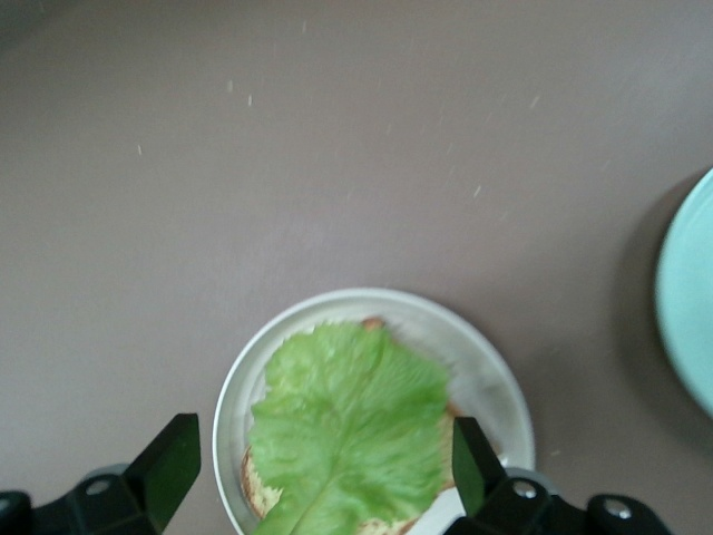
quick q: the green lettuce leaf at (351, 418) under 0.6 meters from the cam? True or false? true
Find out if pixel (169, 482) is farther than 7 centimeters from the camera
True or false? true
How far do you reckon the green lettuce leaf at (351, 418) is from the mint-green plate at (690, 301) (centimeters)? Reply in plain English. Measured point to point, the green lettuce leaf at (351, 418) and the mint-green plate at (690, 301) are 21.1 centimeters apart.
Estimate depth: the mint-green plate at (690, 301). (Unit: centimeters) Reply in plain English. From where the picture was taken, the mint-green plate at (690, 301) is about 25.1 centimeters away.
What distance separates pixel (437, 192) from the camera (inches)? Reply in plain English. Pixel (437, 192) appears at a camera distance of 11.4 inches.
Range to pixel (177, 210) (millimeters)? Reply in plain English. The distance between the lens and pixel (177, 210) is 314 millimeters.
